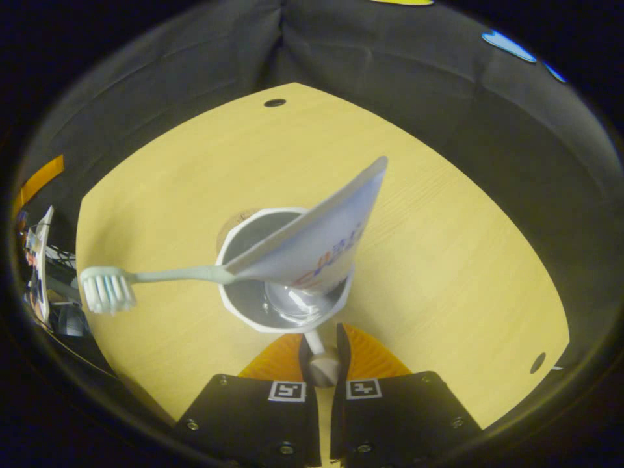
**Question:** I'd like the distance from the camera to the point at (259, 145). In mm, please. Tell me briefly.
**Answer:** Looking through the camera, the point at (259, 145) is about 335 millimetres away.

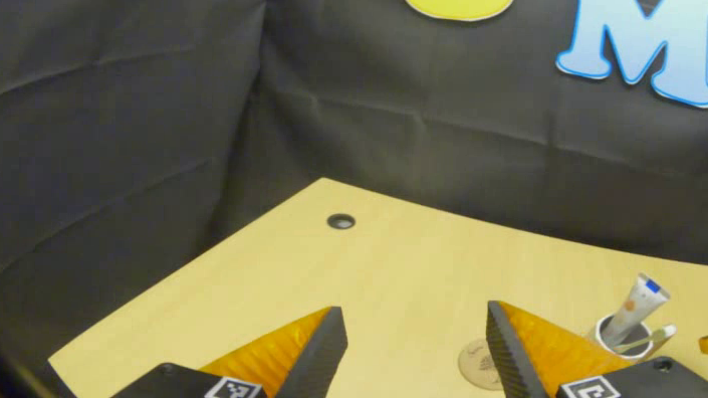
**Question:** I'd like the distance from the camera to the point at (555, 373). In mm, please. Tell me briefly.
**Answer:** Looking through the camera, the point at (555, 373) is about 75 millimetres away.

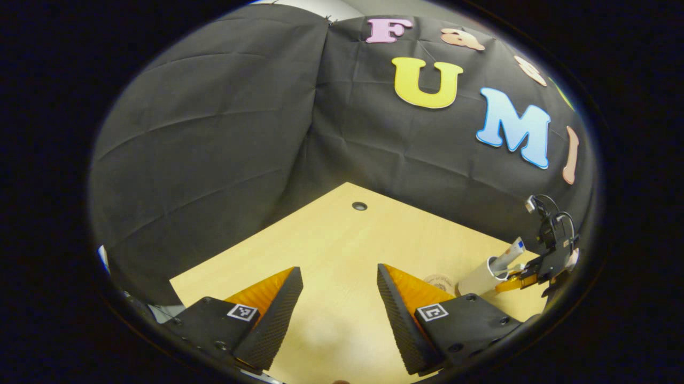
**Question:** I'd like the distance from the camera to the point at (290, 105). In mm, please. Tell me briefly.
**Answer:** Looking through the camera, the point at (290, 105) is about 847 millimetres away.

